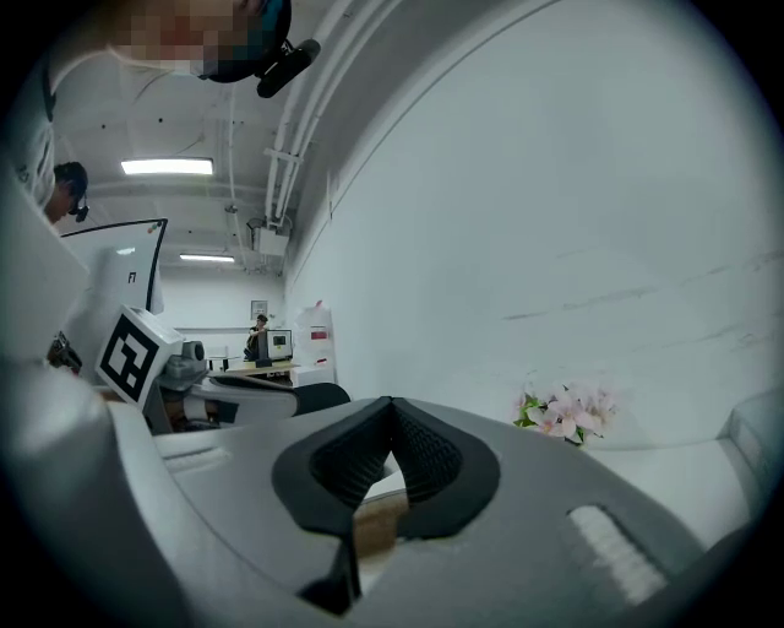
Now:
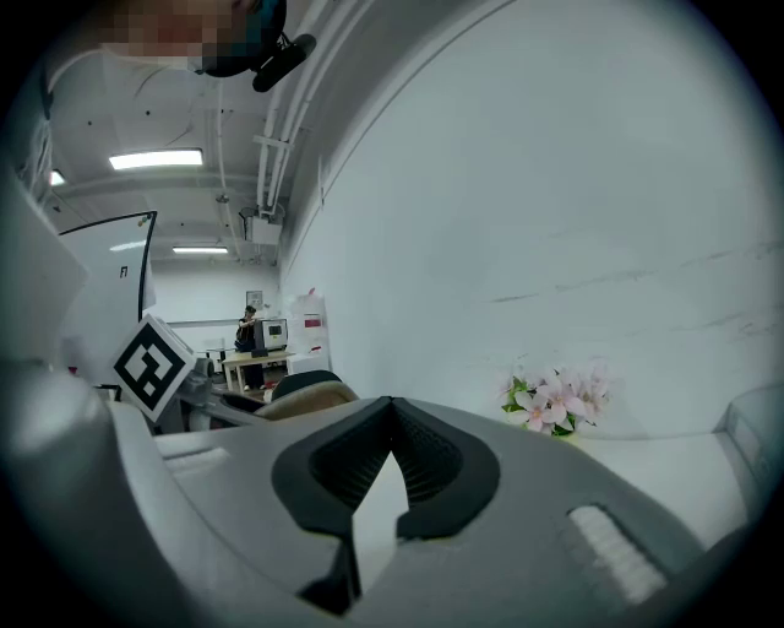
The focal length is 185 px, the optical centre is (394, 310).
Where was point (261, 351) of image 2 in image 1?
[265, 361]
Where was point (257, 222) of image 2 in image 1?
[265, 233]
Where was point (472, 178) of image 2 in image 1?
[481, 198]
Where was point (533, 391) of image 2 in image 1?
[544, 407]
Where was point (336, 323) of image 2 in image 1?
[342, 336]
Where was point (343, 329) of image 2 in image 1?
[350, 342]
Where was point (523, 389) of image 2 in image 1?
[534, 405]
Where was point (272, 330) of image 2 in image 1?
[276, 340]
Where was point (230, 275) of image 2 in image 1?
[236, 284]
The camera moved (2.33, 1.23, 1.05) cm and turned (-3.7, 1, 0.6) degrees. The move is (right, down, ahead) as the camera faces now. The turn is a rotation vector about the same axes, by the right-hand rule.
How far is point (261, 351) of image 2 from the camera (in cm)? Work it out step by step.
Match in image 1: (265, 361)
Lens distortion: too large to triangulate
Depth by eye ≈ 187.4 cm
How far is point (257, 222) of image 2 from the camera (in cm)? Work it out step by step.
Match in image 1: (265, 233)
Lens distortion: too large to triangulate
Depth by eye ≈ 226.3 cm
